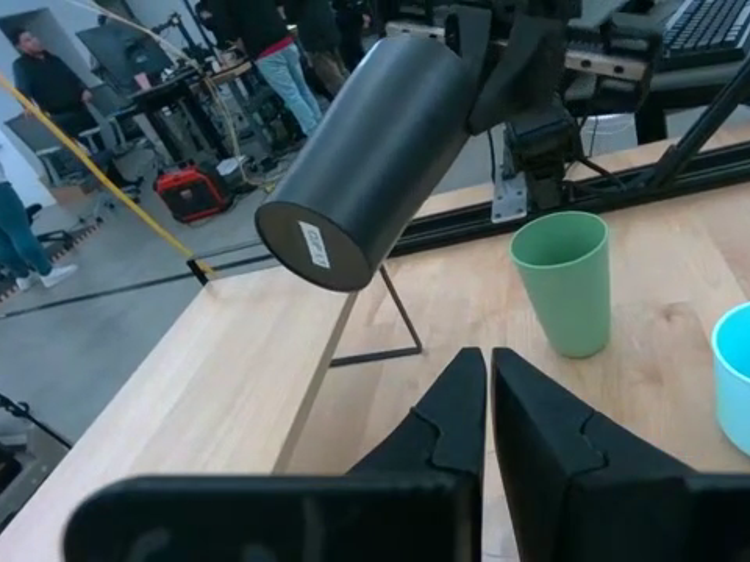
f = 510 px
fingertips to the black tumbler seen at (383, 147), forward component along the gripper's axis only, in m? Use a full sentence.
Along the gripper's pointing direction, the black tumbler seen at (383, 147) lies ahead of the fingertips by 0.147 meters.
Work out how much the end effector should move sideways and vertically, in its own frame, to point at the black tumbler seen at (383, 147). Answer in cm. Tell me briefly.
You'd move 3.8 centimeters to the left and 3.6 centimeters up.
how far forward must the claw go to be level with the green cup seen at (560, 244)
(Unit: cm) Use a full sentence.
Only counting the approach direction, the green cup seen at (560, 244) is forward of the fingertip plane by 36.6 centimeters.
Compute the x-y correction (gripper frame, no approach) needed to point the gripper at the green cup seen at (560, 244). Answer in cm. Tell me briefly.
Go 10.0 centimeters to the right and 7.0 centimeters down.
